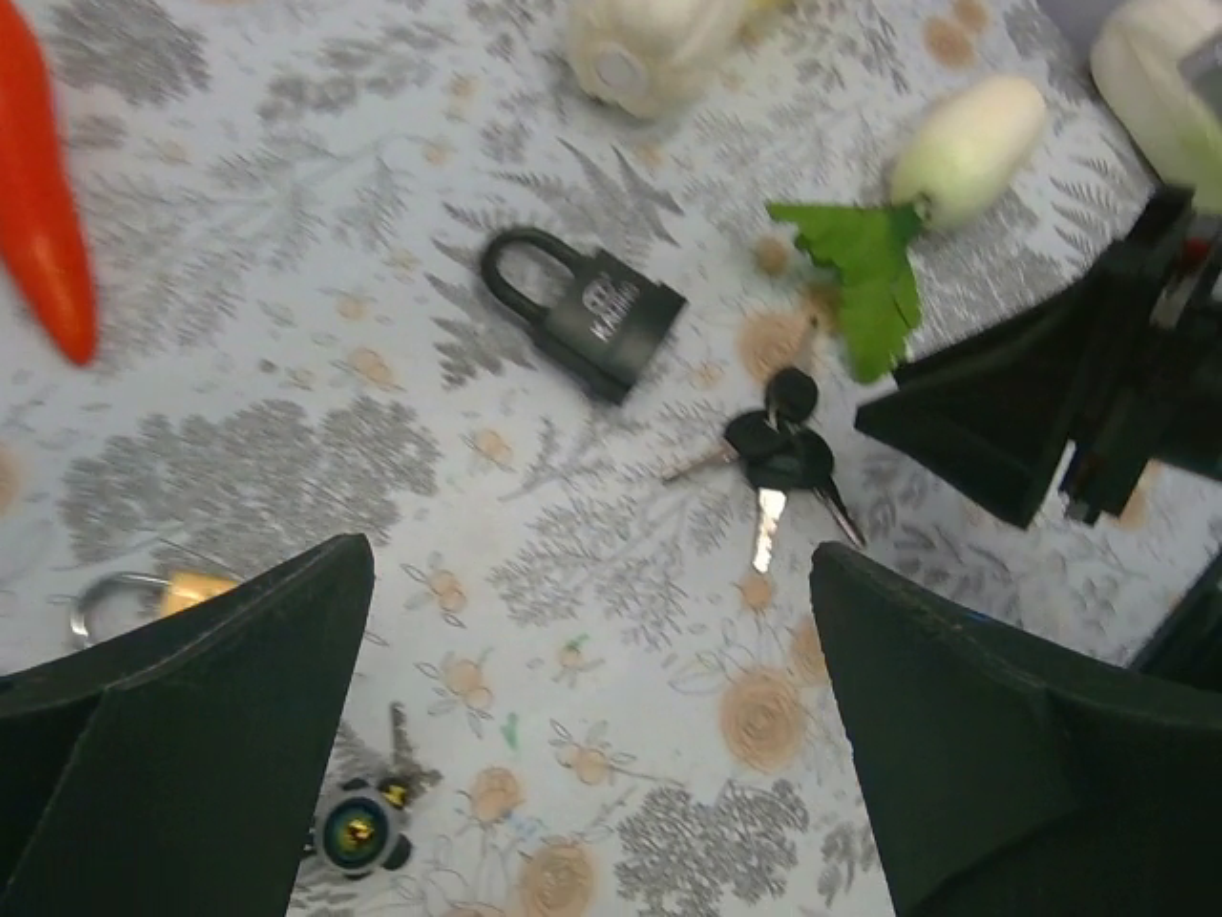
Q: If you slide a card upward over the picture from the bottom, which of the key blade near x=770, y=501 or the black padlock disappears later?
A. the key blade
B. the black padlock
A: B
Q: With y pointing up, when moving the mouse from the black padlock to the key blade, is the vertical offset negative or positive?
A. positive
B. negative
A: B
